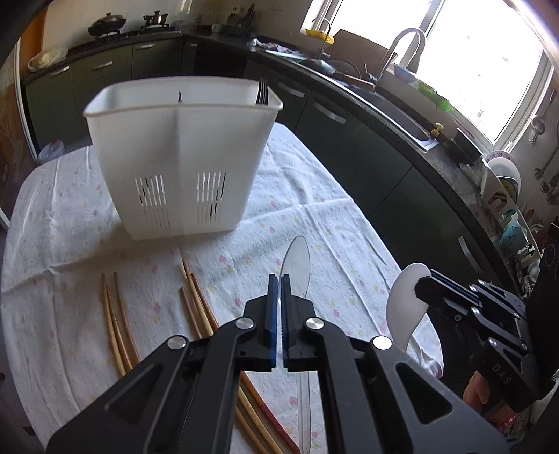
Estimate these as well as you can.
The camera's distance to the spot at (174,237) comes out to 22 cm.
Of the spot at (245,79) and the spot at (108,149), nearest the camera position is the spot at (108,149).
The spot at (110,338) is at a depth of 14 cm.
Measured from the camera, the spot at (243,140) is 15 cm away.
